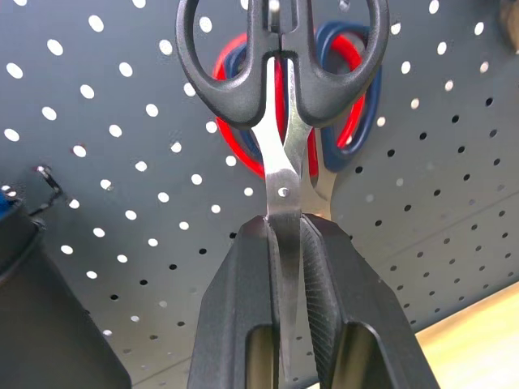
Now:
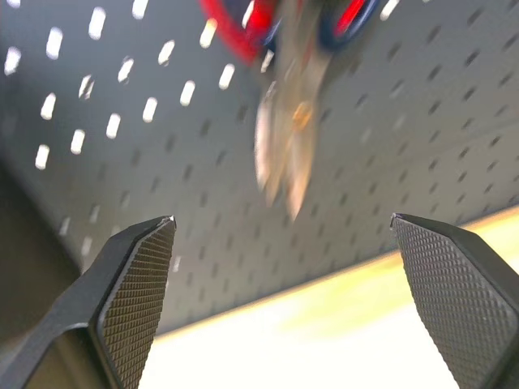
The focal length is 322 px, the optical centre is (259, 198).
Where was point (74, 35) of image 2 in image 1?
[125, 173]
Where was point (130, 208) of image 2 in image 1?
[169, 308]
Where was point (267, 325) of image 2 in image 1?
out of view
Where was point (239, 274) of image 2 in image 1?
hidden
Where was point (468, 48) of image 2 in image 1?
[456, 142]
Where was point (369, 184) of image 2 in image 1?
[388, 265]
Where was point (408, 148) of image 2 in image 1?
[419, 229]
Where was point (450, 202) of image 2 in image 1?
[471, 273]
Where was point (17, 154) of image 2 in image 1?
[72, 270]
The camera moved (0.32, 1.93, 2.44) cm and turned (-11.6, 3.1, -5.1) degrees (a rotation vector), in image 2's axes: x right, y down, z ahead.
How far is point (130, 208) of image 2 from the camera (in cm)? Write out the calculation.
In image 1: (169, 308)
Lens distortion: small
Without the rotation = (169, 308) rotated by (11.6, -3.1, 5.1) degrees = (148, 232)
Shift in y = 232 - 208 = 24 px
Pixels from centre = 232 - 198 = 34 px
Depth = (focal length * move down - pixels from centre * move ahead) / shift = (322 * 1.93 - 34 * 2.44) / 24 = (621.46 - 82.96) / 24 = 538.5 / 24 = 22.4 cm
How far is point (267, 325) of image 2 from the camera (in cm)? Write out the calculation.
In image 1: out of view, so can't triangulate
Estimated depth ~ 29.0 cm
